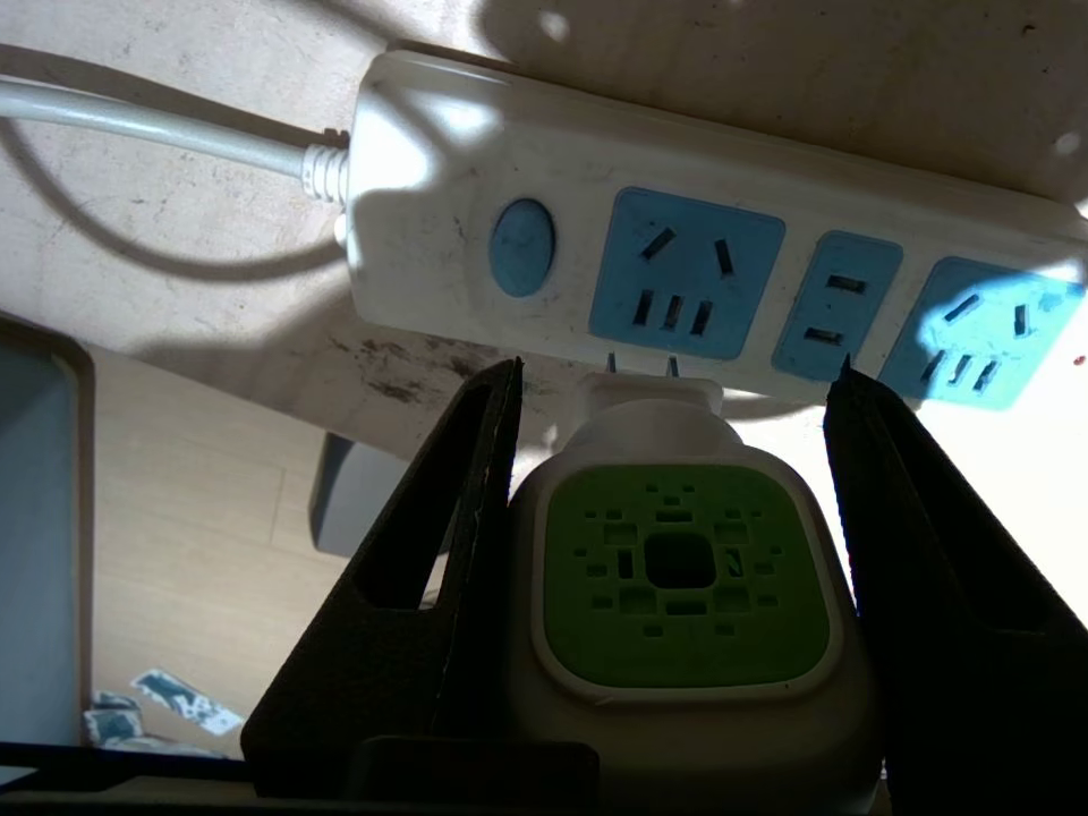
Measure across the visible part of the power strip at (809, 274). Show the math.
True size ~ 15.1 cm
Opposite edges: (349, 178), (1061, 328)
Size in pixels = sqrt((1061 - 349)**2 + (328 - 178)**2) = 728 px
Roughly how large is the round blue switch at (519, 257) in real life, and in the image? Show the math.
True size ~ 2.1 cm
Opposite edges: (512, 295), (531, 199)
Size in pixels = sqrt((531 - 512)**2 + (295 - 199)**2) = 98 px
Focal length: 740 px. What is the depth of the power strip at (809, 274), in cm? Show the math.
Distance = focal length * true size / size in pixels = 740 * 15.1 / 728 = 15.3 cm
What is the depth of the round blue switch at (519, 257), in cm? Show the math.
Distance = focal length * true size / size in pixels = 740 * 2.1 / 98 = 15.9 cm
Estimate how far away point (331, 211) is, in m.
0.176
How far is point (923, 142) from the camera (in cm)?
16.3
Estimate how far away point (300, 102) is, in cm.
16.2
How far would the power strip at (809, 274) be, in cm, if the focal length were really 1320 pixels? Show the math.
Distance = focal length * true size / size in pixels = 1320 * 15.1 / 728 = 27.4 cm
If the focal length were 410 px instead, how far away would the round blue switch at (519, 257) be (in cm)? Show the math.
Distance = focal length * true size / size in pixels = 410 * 2.1 / 98 = 8.8 cm
